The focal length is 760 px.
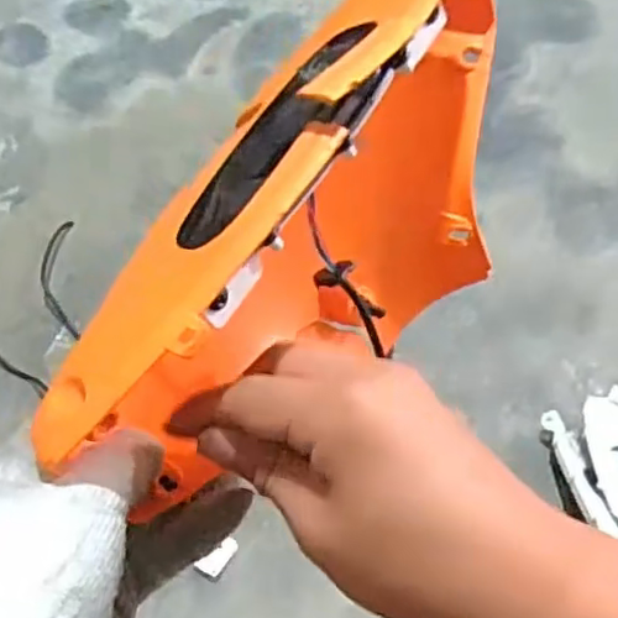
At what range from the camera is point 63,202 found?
3.385 feet

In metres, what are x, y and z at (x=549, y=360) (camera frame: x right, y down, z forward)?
(0.267, 0.060, 0.901)

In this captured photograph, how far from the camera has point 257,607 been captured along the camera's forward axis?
728mm

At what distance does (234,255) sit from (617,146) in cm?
94.5

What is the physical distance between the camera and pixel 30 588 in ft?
0.755

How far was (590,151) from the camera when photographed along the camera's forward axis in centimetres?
106.9

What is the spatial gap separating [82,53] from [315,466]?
3.417 feet

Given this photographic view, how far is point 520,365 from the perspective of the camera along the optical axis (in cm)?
89.3

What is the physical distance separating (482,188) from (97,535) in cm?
86.4

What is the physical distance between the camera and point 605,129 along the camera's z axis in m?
1.090

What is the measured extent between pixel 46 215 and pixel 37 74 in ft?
0.812

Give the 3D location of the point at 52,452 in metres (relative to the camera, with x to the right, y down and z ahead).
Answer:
(-0.090, 0.050, 0.252)

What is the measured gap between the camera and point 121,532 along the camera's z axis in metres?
0.256

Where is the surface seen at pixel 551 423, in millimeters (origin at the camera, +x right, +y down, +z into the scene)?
(251, 122, 835)

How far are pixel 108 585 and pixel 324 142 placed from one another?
0.168m

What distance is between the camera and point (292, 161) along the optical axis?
26.7 centimetres

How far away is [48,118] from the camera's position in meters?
1.068
